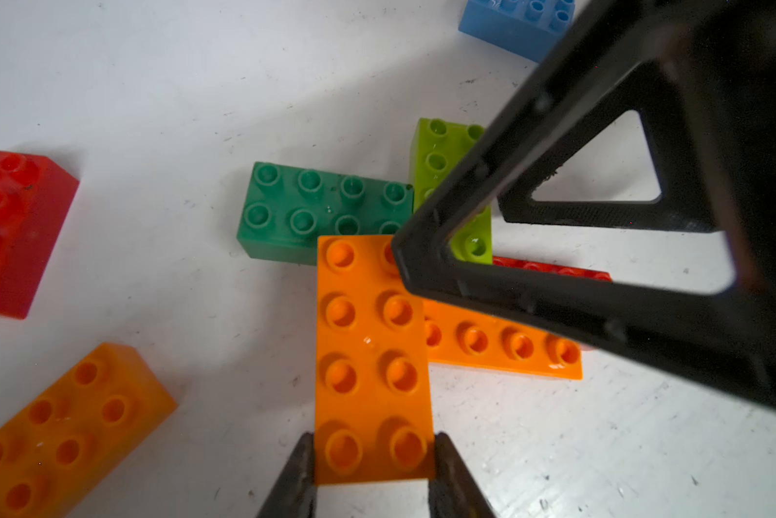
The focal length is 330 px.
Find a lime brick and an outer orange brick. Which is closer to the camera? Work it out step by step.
Lime brick: at (444, 141), depth ~ 13.8 cm
Outer orange brick: at (373, 440), depth ~ 8.5 cm
Comparison: 8.5 < 13.8
Closer: outer orange brick
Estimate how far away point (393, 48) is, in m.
0.205
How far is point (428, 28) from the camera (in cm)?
21.4
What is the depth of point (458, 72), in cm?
20.4
